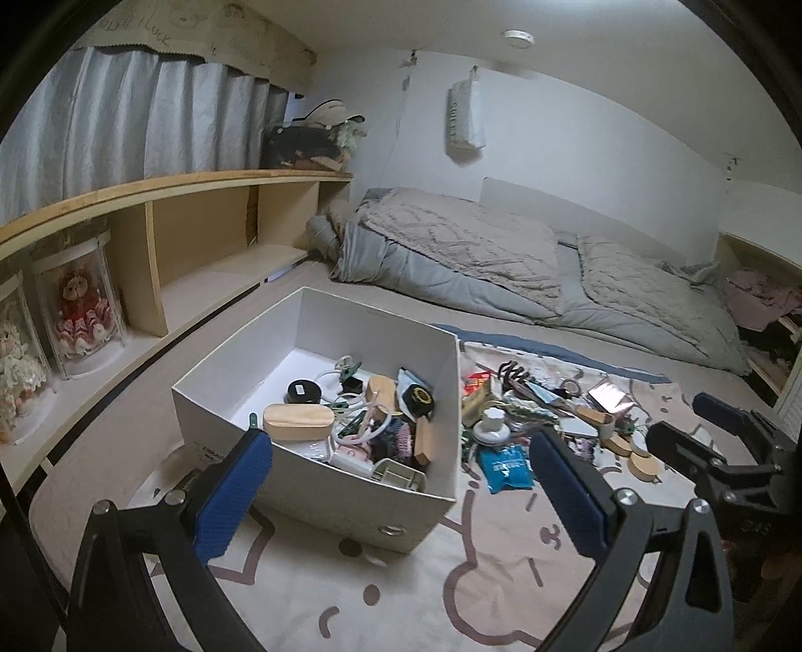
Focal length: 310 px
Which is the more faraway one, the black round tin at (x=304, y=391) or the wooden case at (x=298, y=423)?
The black round tin.
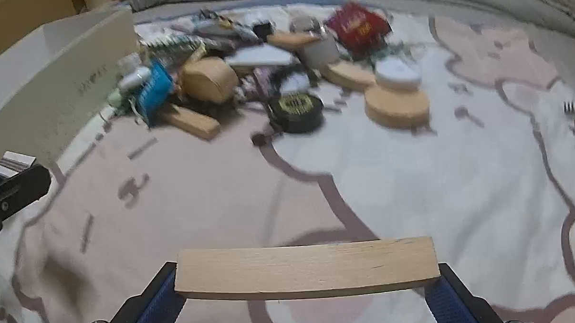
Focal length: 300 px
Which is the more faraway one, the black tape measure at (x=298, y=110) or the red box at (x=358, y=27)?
The red box.
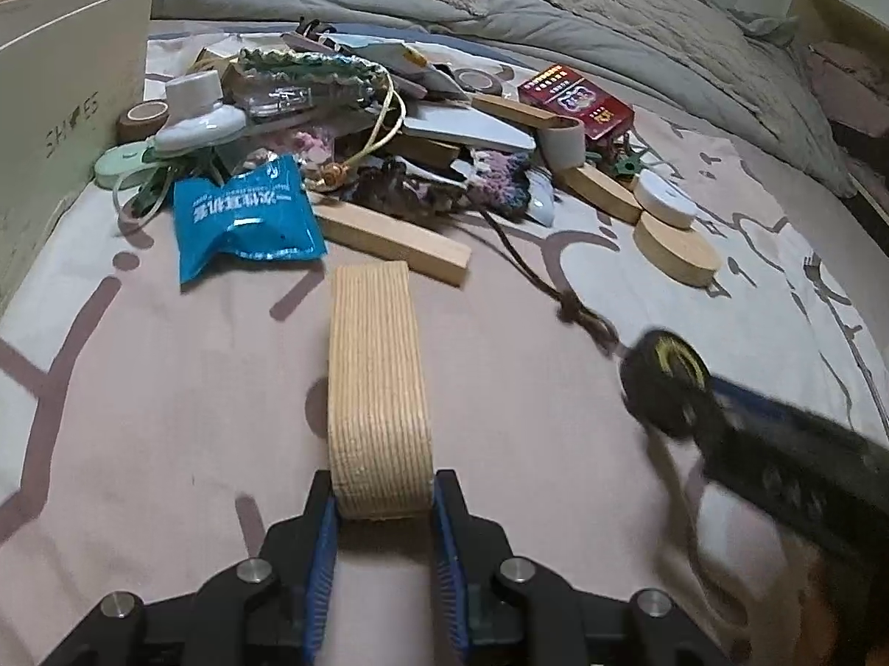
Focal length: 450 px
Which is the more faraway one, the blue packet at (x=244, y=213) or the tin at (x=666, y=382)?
The blue packet.
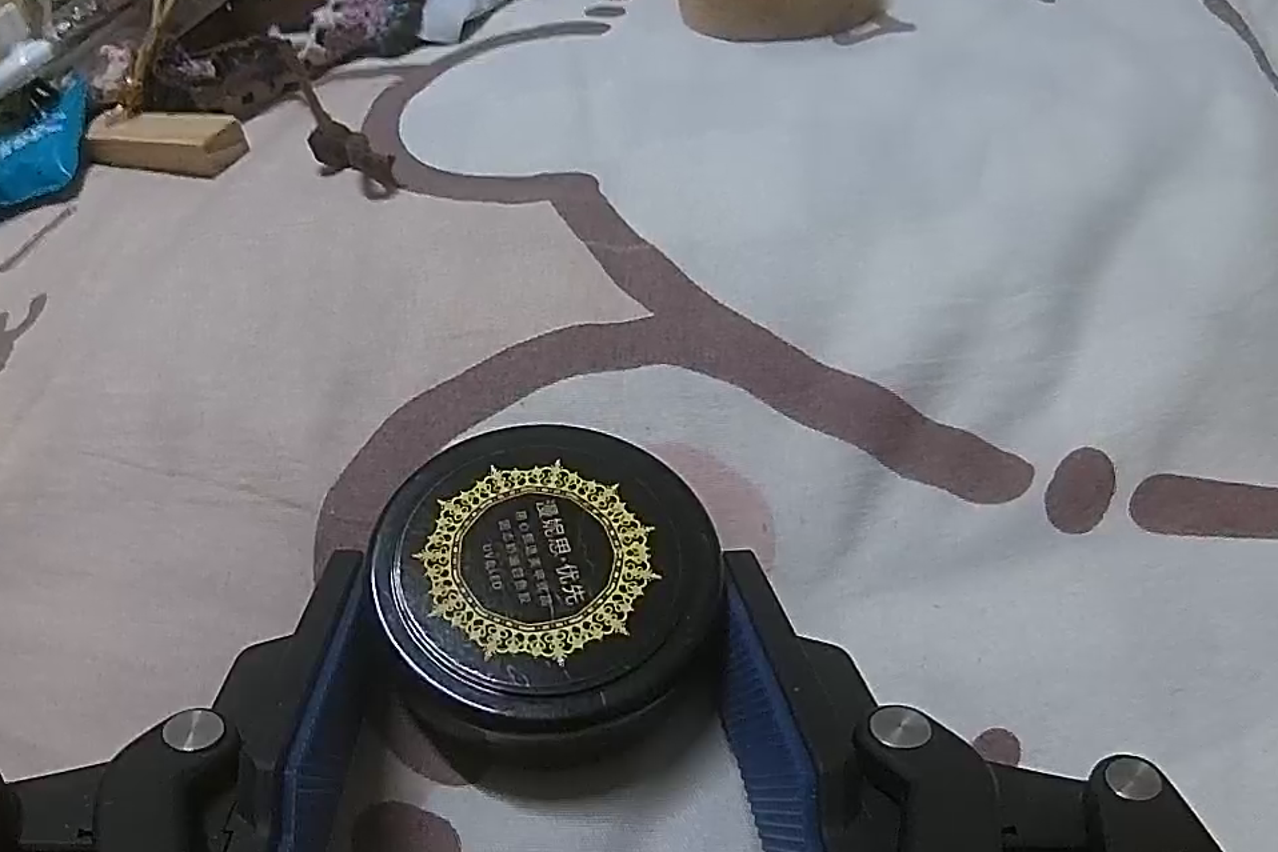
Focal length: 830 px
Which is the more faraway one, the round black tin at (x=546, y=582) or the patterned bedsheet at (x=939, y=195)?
The patterned bedsheet.
